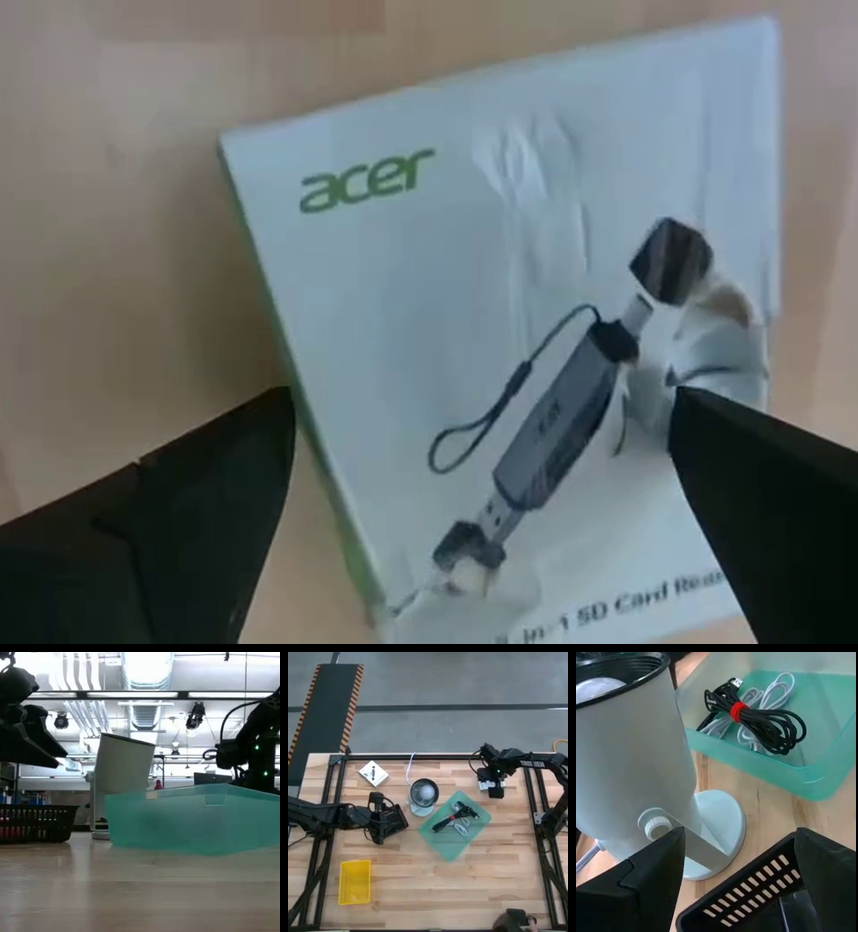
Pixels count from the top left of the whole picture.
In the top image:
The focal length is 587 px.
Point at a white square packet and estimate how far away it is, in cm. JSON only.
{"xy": [496, 322], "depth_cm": 9.5}
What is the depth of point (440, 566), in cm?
10.9
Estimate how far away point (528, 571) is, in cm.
11.3
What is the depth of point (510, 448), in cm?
10.3
